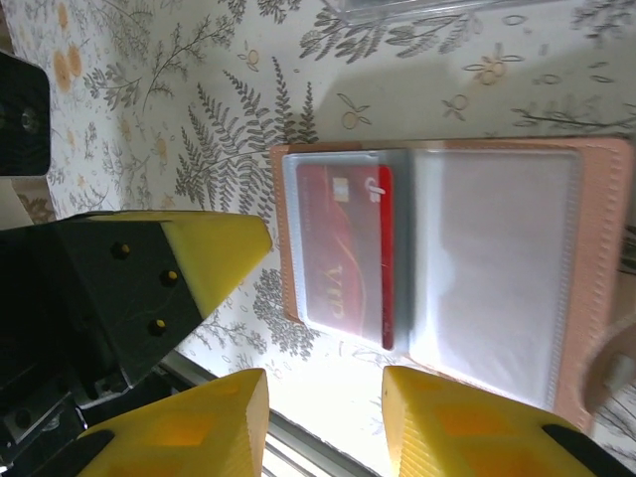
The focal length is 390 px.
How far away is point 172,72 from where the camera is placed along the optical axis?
265 mm

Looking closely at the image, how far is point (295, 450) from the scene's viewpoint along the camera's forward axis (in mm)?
278

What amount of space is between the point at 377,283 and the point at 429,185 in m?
0.05

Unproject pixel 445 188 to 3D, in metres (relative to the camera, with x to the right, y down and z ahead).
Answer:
(0.048, -0.019, 0.148)

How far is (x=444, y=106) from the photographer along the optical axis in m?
0.15

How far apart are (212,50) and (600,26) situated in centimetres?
19.6

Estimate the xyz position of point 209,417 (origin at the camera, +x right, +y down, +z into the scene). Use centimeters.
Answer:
(-2.0, 3.3, 7.0)

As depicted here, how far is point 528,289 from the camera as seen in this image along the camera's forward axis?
0.14 m

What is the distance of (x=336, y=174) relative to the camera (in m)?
0.18

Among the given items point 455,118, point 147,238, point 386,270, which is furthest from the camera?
point 386,270

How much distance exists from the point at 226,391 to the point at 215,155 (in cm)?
20.4

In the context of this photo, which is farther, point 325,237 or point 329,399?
point 329,399

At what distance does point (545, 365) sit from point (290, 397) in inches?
7.09

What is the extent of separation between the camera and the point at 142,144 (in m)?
0.32

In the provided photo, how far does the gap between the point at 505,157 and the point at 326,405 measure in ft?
0.61

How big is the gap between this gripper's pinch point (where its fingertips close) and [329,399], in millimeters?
164

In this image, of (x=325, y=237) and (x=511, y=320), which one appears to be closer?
(x=511, y=320)

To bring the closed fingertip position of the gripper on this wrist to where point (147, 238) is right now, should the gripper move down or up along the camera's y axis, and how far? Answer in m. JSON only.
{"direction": "up", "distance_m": 0.035}

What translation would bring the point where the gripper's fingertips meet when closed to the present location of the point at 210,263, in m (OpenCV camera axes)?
(-0.039, -0.027, 0.040)

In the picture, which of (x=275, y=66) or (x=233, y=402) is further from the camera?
(x=275, y=66)

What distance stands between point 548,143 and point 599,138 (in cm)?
1.4

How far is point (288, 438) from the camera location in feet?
0.92

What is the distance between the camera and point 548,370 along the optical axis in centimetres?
13.8

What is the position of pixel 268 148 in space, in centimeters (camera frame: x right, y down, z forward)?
(-3.0, -5.1, 22.2)

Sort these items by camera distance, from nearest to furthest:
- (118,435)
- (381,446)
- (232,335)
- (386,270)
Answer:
(118,435)
(386,270)
(381,446)
(232,335)

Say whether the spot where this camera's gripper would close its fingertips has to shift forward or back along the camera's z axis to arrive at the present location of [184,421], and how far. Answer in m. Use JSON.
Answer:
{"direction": "back", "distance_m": 0.022}

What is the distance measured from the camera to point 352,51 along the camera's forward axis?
0.562 feet
